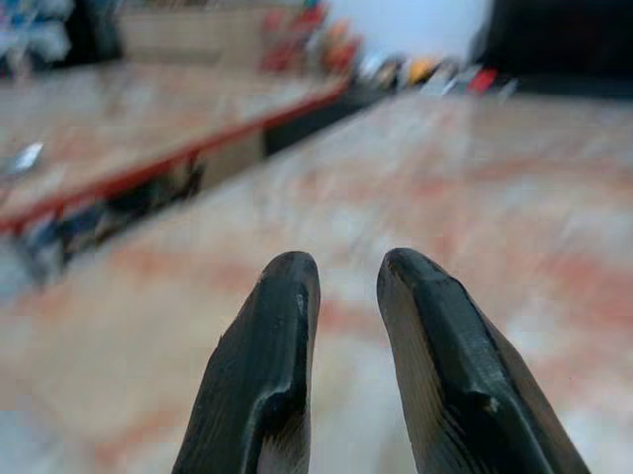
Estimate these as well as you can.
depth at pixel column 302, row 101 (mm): 869
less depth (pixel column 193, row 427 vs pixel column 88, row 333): pixel column 193, row 427
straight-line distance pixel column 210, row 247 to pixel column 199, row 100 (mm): 666
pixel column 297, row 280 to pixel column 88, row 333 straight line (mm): 231
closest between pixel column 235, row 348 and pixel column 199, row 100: pixel column 235, row 348
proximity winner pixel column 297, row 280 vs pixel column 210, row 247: pixel column 297, row 280
